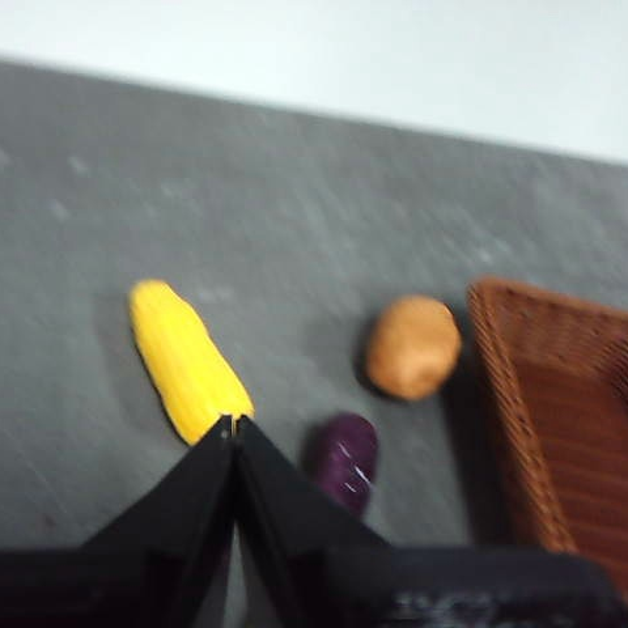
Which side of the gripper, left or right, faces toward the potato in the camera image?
right

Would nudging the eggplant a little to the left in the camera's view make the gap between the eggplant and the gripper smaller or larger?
smaller

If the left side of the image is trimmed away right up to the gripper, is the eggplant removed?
no

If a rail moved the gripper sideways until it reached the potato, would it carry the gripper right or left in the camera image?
right

